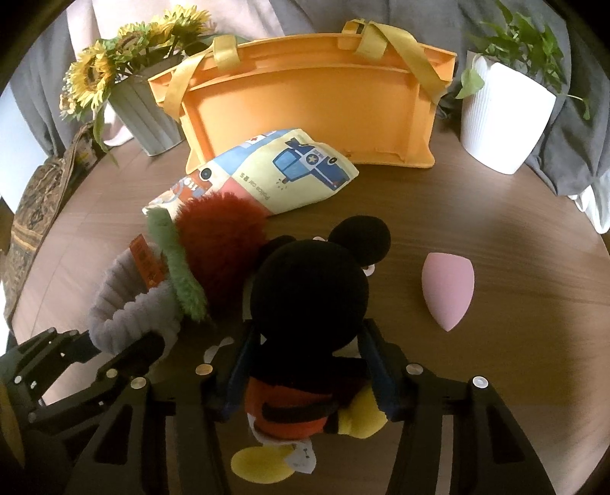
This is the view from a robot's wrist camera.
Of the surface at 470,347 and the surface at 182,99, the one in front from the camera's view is the surface at 470,347.
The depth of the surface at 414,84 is 0.142 meters.
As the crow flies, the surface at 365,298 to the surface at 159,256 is 0.126 meters.
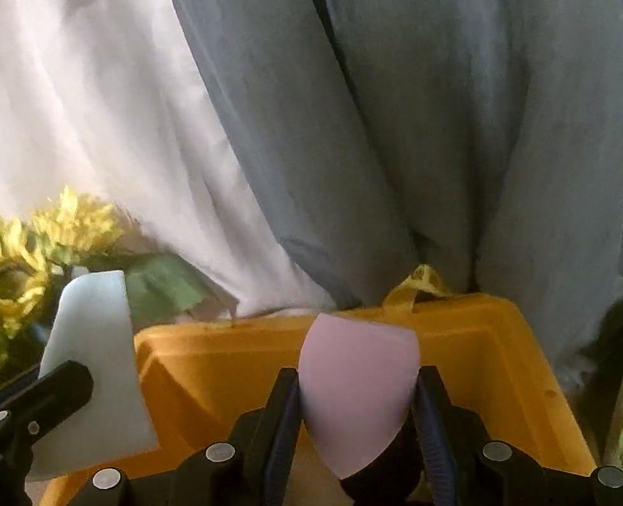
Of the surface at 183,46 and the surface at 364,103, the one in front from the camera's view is the surface at 364,103.
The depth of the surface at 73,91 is 0.265 meters.
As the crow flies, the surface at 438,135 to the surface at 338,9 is 0.109 meters.
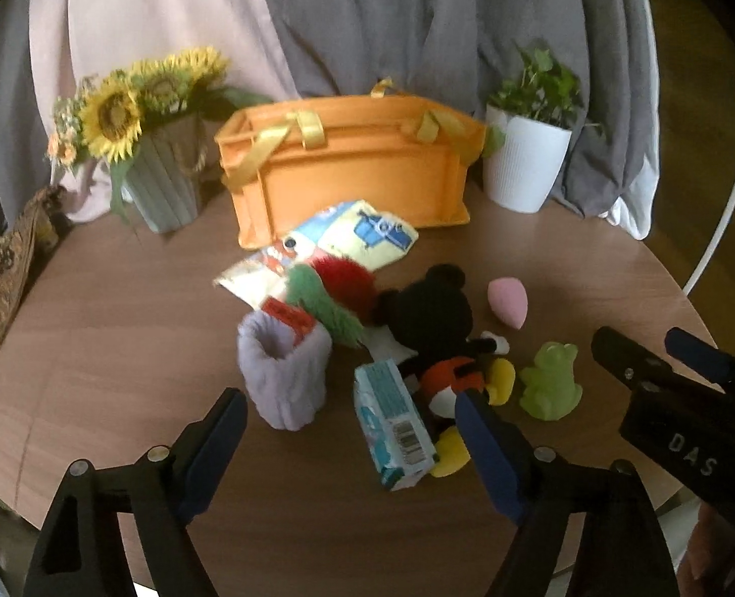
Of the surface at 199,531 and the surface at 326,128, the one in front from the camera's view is the surface at 199,531.
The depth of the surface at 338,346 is 0.255 meters.
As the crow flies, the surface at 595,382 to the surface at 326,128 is 0.348 meters.
